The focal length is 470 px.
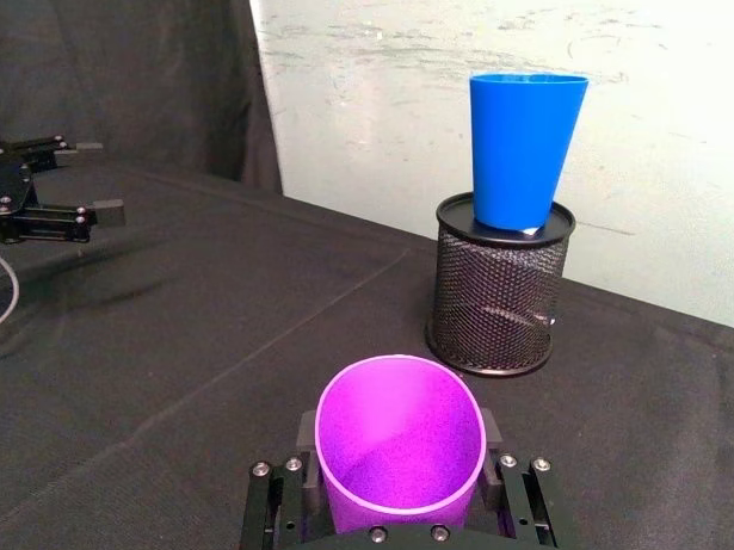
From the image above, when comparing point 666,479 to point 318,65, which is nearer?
point 666,479

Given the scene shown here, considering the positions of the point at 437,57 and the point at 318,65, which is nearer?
the point at 437,57

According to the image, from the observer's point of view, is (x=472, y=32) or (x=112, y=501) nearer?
(x=112, y=501)

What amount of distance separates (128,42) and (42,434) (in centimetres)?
72.0

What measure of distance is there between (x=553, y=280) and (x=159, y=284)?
330 mm

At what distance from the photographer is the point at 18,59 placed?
676 millimetres

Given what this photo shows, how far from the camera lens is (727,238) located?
55.9 centimetres

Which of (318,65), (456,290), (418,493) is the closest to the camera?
(418,493)

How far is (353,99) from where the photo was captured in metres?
0.848

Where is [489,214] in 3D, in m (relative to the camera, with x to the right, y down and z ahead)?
(0.073, -0.036, 0.281)

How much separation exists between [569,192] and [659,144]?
123 millimetres

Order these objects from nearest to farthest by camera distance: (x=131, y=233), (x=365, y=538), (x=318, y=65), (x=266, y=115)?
(x=365, y=538), (x=131, y=233), (x=318, y=65), (x=266, y=115)

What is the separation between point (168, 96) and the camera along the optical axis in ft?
2.749

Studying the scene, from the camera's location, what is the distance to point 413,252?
1.559ft

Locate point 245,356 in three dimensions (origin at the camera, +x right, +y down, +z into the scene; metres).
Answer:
(-0.086, 0.057, 0.329)

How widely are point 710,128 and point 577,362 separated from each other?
39.1cm

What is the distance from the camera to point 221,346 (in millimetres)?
339

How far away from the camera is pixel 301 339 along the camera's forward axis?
0.346 m

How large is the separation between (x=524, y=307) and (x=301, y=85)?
78.2cm

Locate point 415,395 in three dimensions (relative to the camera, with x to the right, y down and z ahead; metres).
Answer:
(0.017, 0.043, 0.167)

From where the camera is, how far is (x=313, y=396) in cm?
29.2

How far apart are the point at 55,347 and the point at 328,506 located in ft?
0.875

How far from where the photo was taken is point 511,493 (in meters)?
0.132
